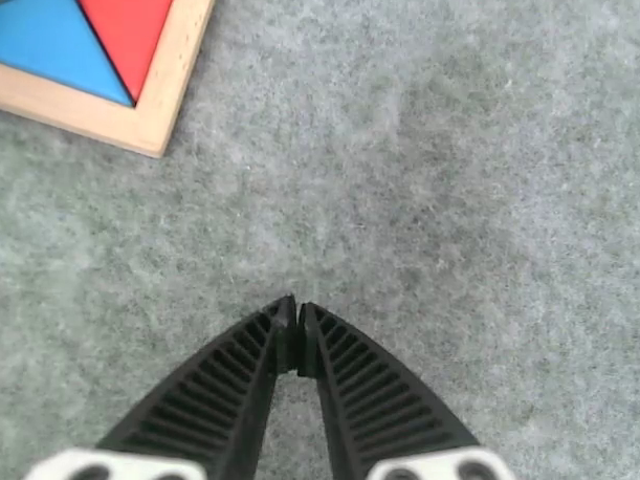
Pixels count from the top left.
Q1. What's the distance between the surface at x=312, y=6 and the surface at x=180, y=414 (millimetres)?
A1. 125mm

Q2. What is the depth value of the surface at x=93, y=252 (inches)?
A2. 5.1in

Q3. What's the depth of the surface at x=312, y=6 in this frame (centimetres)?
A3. 15.0cm

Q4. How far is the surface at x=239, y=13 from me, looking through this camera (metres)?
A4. 0.144m

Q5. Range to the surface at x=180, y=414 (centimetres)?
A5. 8.6cm

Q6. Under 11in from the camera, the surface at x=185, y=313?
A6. yes

